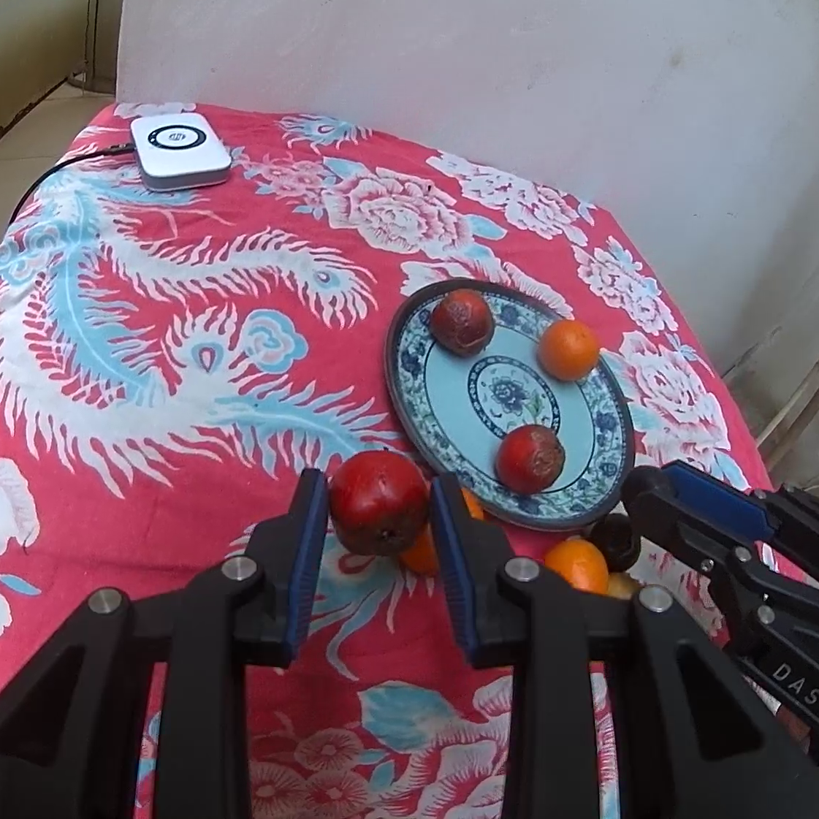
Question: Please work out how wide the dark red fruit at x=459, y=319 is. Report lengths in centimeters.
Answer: roughly 3.1 centimeters

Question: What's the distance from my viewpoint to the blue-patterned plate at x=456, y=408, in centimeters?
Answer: It's roughly 20.7 centimeters from the lens.

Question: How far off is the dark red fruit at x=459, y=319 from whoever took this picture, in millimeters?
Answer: It's roughly 209 millimeters from the lens.

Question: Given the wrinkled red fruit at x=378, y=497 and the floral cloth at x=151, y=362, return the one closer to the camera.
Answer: The wrinkled red fruit is closer to the camera.

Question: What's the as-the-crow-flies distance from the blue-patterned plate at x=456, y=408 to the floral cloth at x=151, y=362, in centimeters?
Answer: The distance is about 13.9 centimeters.

